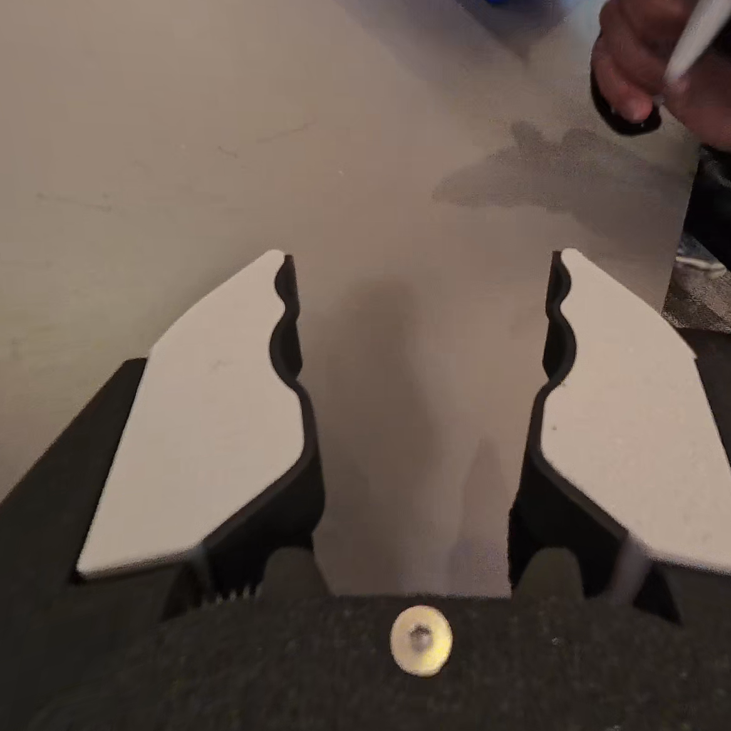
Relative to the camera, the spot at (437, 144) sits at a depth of 24.1 cm.
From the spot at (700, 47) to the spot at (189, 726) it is 21.3 cm.
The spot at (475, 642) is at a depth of 5.3 cm.
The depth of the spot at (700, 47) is 14.6 cm.
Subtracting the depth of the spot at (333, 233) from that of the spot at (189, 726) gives -15.4 cm.
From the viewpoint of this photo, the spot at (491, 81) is 27.3 cm away.
